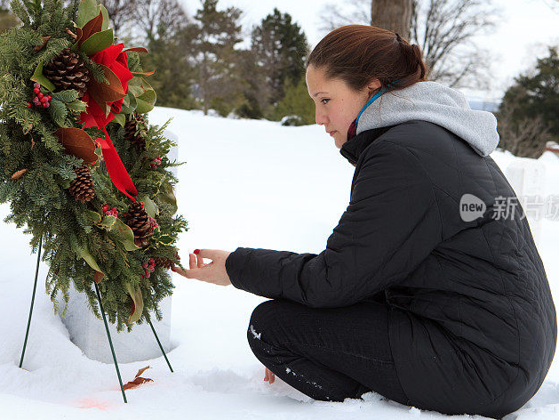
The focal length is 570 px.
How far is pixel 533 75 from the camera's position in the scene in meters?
26.0

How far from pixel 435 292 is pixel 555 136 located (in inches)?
1055

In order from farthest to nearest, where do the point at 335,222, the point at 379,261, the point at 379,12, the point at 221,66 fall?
the point at 221,66
the point at 379,12
the point at 335,222
the point at 379,261

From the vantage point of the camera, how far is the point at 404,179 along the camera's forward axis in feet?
5.28

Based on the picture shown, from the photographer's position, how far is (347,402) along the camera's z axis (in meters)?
1.79

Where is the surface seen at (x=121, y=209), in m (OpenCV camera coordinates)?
(-0.57, 0.00, 2.07)

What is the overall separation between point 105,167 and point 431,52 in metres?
26.3

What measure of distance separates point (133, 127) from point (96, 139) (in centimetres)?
29

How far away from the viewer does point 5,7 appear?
18.8 m

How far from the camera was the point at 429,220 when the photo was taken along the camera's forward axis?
5.30 ft

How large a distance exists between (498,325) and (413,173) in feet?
1.69

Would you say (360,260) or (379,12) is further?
(379,12)

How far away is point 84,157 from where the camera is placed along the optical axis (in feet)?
6.05

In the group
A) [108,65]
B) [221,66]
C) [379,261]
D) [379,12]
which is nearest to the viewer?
[379,261]

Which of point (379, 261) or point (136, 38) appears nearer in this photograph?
point (379, 261)

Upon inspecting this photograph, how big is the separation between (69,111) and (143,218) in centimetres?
47

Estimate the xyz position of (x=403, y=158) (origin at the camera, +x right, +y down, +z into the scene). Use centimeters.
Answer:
(36, -15, 163)

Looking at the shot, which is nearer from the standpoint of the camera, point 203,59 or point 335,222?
point 335,222

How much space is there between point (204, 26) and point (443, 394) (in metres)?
25.4

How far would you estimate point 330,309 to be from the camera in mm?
1839

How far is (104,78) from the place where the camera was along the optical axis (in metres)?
1.88

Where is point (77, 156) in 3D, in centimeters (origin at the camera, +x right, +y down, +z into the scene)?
(-65, -17, 185)

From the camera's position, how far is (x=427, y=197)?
1.60 metres
